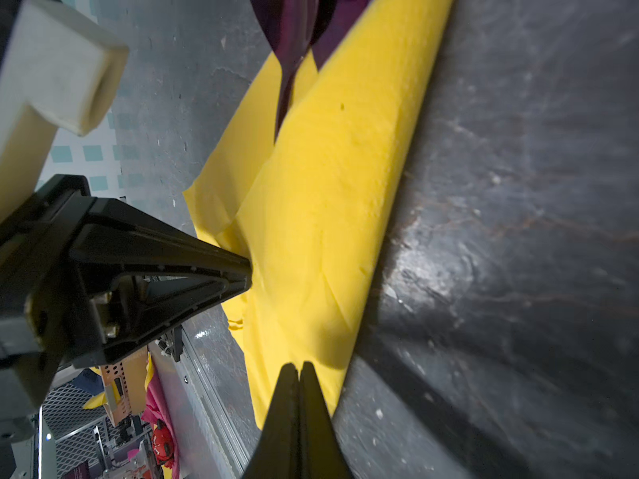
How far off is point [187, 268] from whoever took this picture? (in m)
0.129 meters
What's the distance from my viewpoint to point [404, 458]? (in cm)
9.9 centimeters
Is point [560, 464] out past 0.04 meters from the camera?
yes
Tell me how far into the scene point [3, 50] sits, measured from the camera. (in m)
0.064 meters
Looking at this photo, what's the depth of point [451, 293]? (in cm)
7.4 centimeters
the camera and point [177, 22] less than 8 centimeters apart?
no
